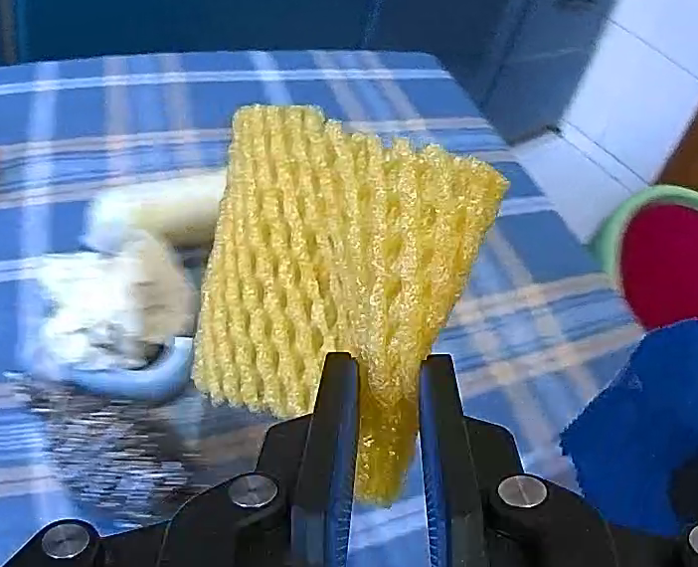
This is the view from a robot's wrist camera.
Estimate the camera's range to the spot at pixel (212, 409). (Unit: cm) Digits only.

24.1

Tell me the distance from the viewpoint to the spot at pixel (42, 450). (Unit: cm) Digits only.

21.1

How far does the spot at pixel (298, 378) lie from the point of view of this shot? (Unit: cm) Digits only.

13.4

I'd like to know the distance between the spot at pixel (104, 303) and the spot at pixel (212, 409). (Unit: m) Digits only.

0.061

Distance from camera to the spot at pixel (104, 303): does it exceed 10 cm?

Yes.

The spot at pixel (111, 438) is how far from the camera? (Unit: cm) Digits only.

18.4

